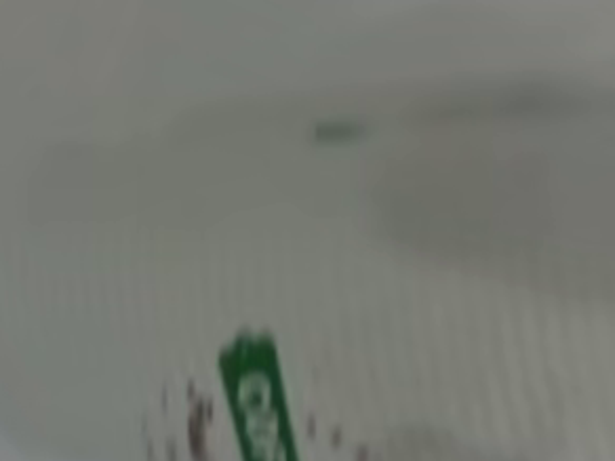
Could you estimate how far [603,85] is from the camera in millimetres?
267

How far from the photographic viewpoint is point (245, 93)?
11.12 inches

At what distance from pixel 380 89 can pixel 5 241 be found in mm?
90

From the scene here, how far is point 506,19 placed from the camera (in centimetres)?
27.2

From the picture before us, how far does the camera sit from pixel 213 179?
0.280 metres

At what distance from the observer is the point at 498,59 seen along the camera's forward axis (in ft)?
0.891

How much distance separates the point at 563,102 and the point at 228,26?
7.2 centimetres

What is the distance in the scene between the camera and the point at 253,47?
0.283 metres

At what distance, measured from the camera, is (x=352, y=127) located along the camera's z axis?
0.276m

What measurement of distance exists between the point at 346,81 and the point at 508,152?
0.122 feet

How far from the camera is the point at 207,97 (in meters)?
0.284

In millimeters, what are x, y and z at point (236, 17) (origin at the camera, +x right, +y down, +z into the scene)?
(-15, -46, 284)

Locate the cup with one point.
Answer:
(350, 375)

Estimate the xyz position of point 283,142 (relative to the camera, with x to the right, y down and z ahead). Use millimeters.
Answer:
(-5, -19, 279)
